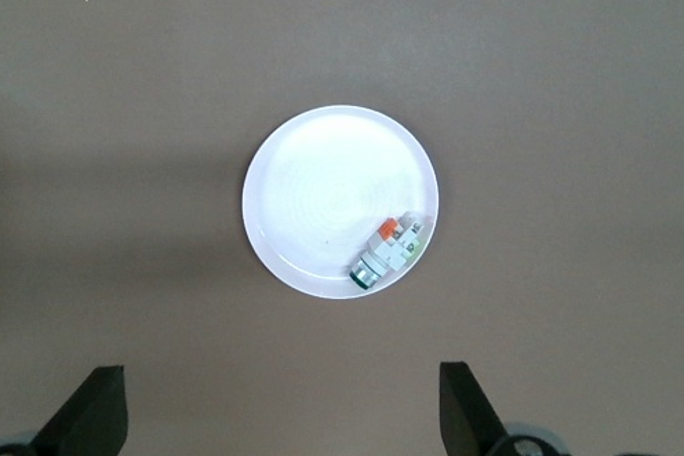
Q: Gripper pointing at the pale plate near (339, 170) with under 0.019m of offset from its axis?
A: no
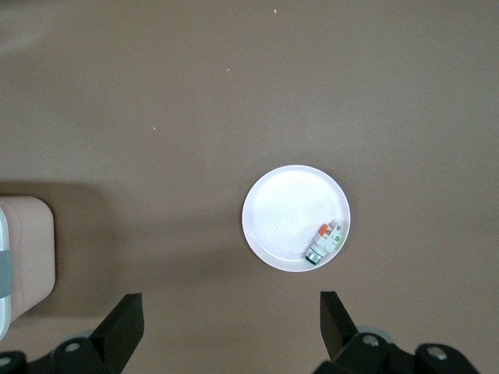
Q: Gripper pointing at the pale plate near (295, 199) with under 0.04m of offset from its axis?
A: no
